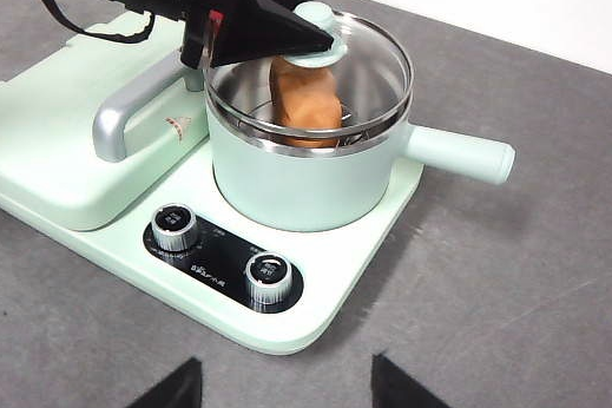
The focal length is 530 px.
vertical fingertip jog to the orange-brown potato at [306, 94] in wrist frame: 3.4 centimeters up
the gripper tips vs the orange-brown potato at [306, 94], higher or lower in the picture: lower
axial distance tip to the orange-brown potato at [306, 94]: 30.6 centimeters
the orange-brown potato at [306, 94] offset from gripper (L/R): 1.5 centimeters to the right
